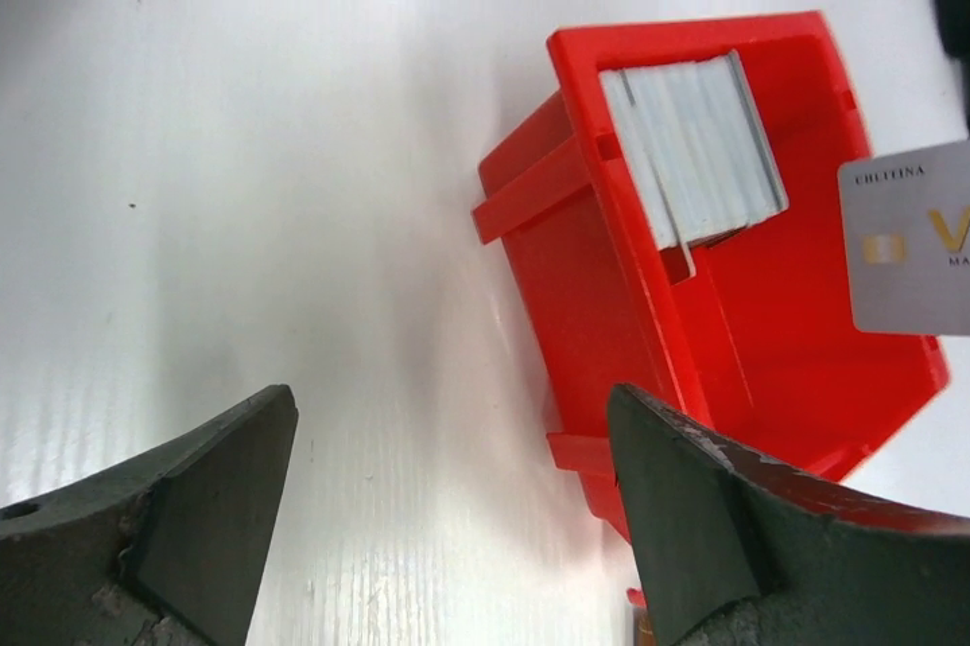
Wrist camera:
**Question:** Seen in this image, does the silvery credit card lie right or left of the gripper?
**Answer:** right

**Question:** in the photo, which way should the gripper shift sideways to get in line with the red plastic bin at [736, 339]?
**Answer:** right

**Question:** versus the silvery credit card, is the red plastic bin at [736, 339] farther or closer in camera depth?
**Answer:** farther

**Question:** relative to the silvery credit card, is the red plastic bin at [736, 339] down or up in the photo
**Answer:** down

